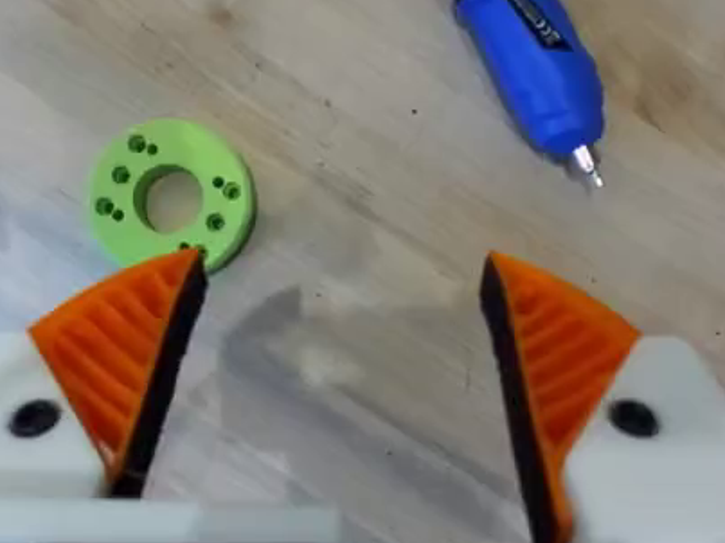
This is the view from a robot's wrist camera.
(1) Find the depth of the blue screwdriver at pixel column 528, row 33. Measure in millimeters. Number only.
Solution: 348
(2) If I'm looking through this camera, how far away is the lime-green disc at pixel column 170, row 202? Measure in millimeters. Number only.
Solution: 365
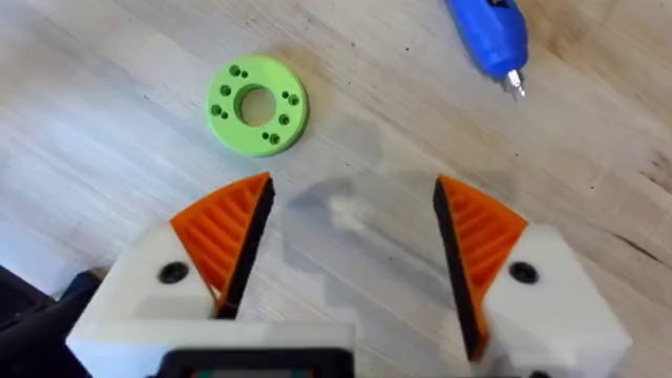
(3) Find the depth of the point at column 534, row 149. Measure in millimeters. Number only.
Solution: 356
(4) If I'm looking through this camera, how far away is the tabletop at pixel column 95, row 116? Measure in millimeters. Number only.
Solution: 360
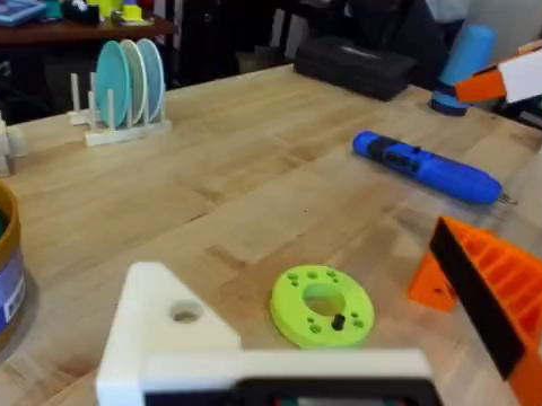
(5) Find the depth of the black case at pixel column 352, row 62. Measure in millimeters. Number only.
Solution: 873
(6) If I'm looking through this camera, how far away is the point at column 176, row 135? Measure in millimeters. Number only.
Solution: 604
